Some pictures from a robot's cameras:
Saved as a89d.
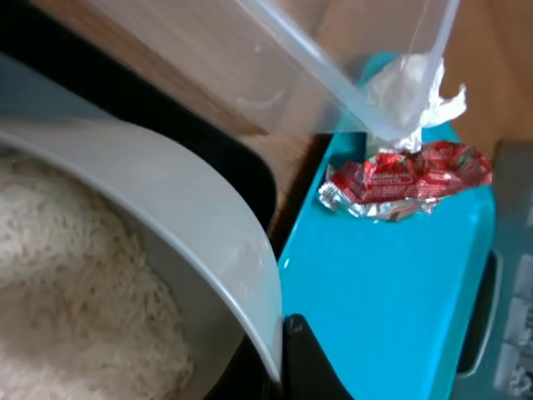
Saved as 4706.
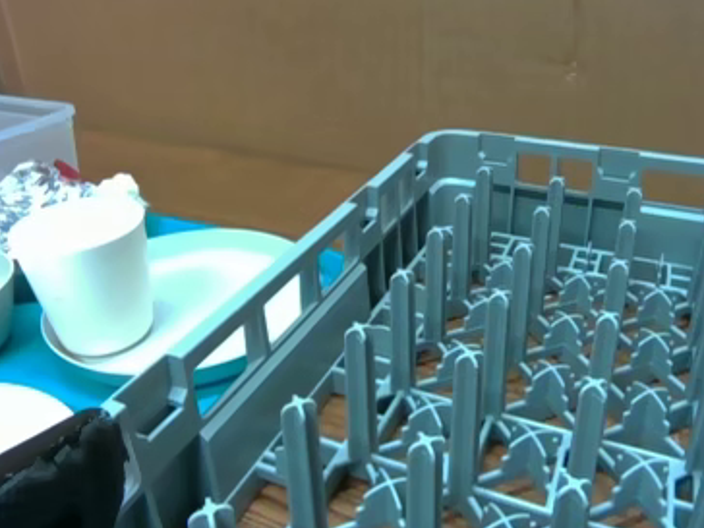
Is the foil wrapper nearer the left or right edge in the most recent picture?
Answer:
Left.
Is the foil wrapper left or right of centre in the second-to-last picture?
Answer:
Right.
